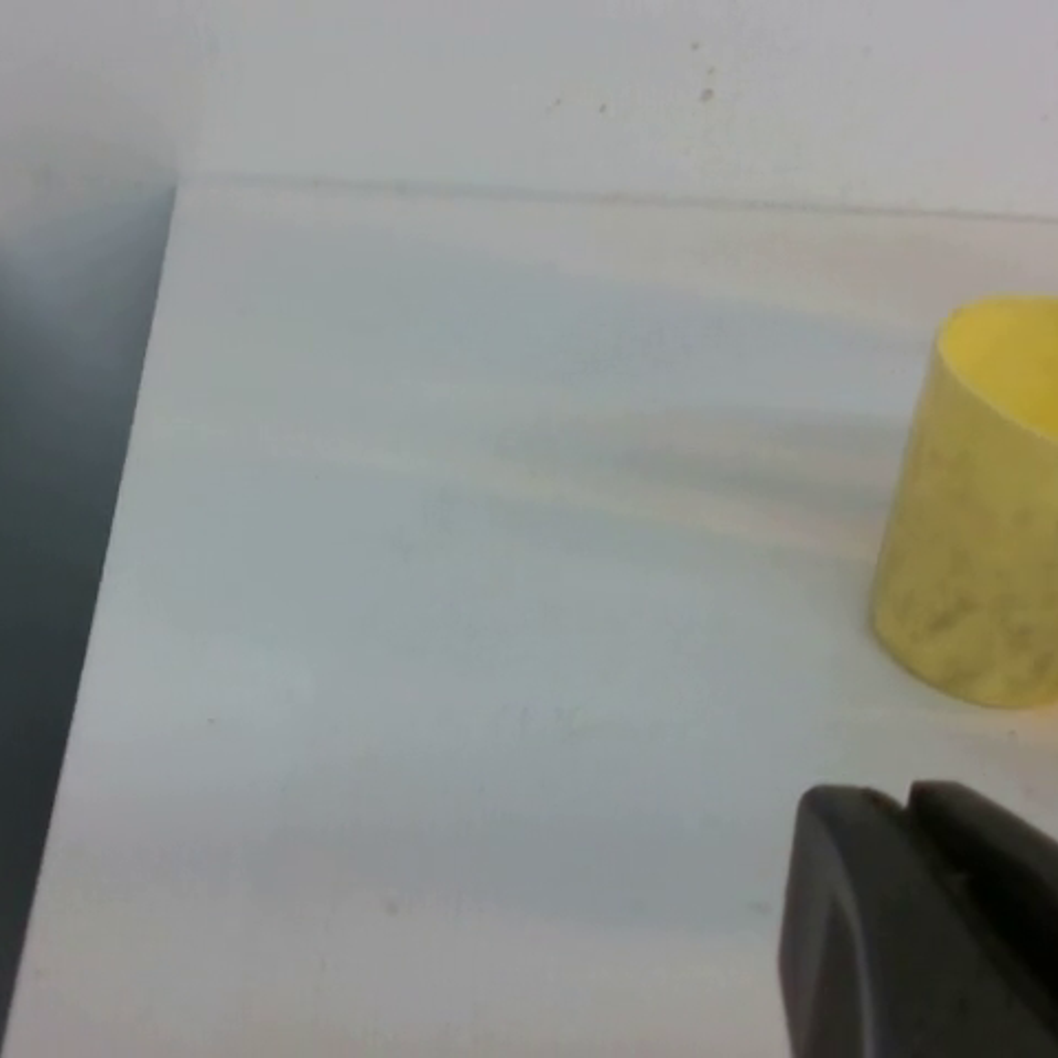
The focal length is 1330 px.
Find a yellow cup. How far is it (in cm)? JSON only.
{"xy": [995, 503], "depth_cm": 30.9}
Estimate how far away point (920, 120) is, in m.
0.558
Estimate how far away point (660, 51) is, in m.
0.532
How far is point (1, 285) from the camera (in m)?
0.579
